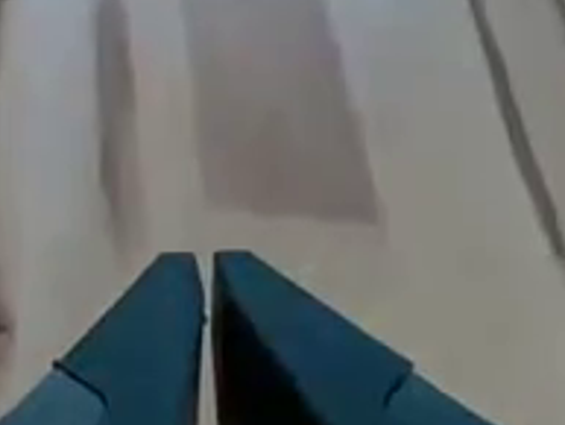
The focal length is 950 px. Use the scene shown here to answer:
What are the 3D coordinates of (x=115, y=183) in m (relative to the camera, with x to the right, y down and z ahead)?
(-0.038, -0.007, 0.213)

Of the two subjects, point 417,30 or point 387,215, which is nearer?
point 387,215

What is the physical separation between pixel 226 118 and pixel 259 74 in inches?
0.79

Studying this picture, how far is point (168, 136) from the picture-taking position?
0.226m

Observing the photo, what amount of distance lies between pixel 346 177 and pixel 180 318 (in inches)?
6.03

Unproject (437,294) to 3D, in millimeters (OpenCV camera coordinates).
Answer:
(33, 18, 224)

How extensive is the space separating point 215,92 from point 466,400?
0.093 m

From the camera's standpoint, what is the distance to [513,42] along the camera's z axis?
29.2 centimetres

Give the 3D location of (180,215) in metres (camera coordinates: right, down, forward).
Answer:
(-0.024, 0.001, 0.213)

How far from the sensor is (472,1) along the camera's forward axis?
0.298 metres

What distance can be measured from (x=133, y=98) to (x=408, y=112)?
2.95 inches

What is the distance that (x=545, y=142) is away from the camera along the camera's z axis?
0.268 meters

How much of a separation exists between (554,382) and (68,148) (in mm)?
118

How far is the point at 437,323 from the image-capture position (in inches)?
8.62

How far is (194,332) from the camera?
0.275ft

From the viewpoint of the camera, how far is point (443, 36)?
0.283 metres

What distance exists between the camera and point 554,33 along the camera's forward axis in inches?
11.85

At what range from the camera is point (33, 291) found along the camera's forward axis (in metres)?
0.189

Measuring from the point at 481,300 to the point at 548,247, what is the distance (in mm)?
28
